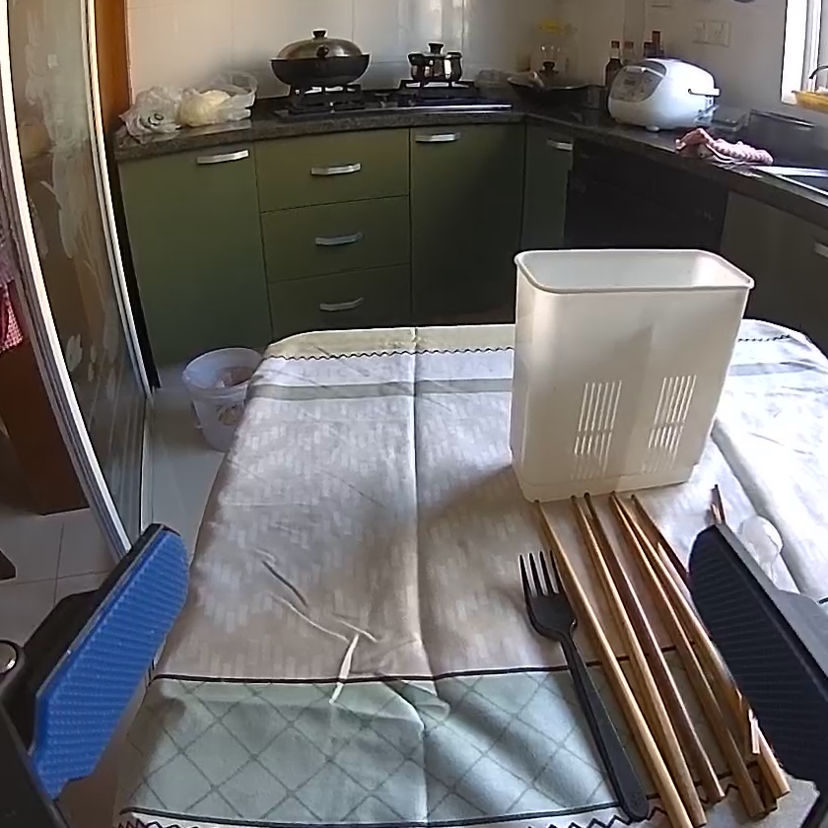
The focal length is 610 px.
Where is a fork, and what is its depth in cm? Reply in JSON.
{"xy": [548, 605], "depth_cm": 31.9}
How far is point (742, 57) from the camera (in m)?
1.55
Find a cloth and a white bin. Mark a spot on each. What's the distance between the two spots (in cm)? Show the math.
Cloth: at (368, 796), depth ~ 22.3 cm
White bin: at (625, 338), depth ~ 33.7 cm
Gap in the image plane ~ 25.2 cm
Depth gap = 33.7 - 22.3 = 11.4 cm
Total distance = sqrt(gap in the image plane**2 + depth gap**2) = sqrt(25.2**2 + 11.4**2) = 27.7 cm
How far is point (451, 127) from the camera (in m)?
1.78
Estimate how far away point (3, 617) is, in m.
1.00
